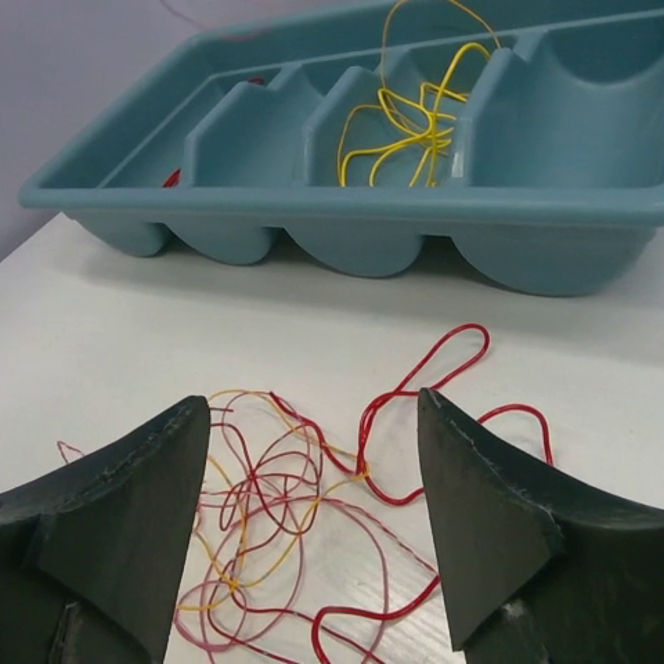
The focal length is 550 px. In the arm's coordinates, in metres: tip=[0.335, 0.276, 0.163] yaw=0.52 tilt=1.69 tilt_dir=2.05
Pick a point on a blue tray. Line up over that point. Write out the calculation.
Blue tray: pixel (591, 139)
Going straight down, the gripper lands at: (422, 596)
Error right in the image ≈ 0.171 m
Error up in the image ≈ 0.293 m
Image right, in the arm's axes = (cos(yaw), sin(yaw)) = (cos(0.52), sin(0.52)) = (0.868, 0.497)
Image up, in the arm's axes = (-sin(yaw), cos(yaw)) = (-0.497, 0.868)
Move = error right · image right + error up · image up = 0.171 · (0.868, 0.497) + 0.293 · (-0.497, 0.868) = (0.003, 0.339) m
New position = tip + move = (0.335, 0.276) + (0.003, 0.339) = (0.338, 0.615) m
Length of the move = √(0.003² + 0.339²) = 0.339 m
Already lined up (within 0.02 m)? 0.339 ≥ 0.02, so no
